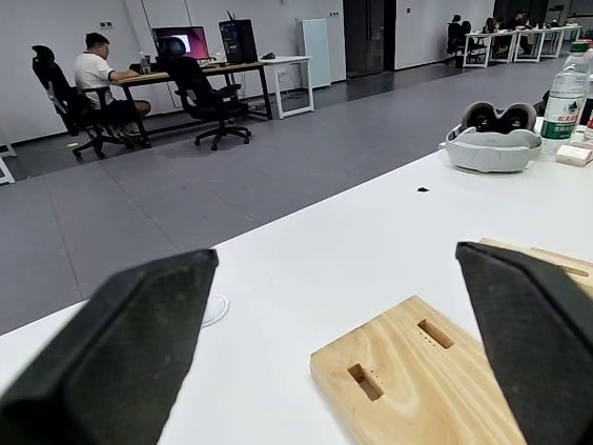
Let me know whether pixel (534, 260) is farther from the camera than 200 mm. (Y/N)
N
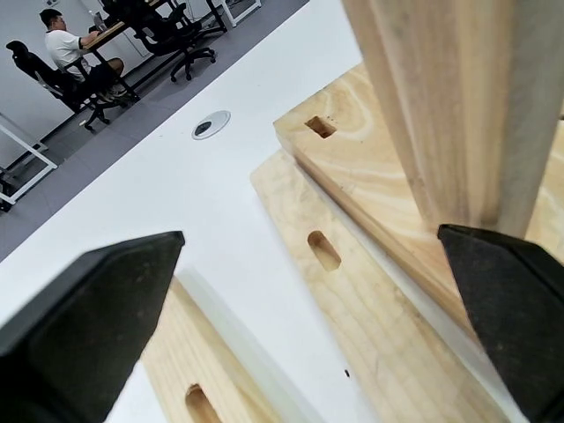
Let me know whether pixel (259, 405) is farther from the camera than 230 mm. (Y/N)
N
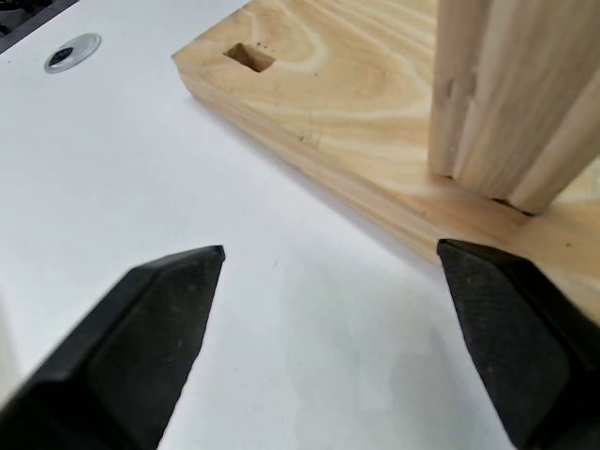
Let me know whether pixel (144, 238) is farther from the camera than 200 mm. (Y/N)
N
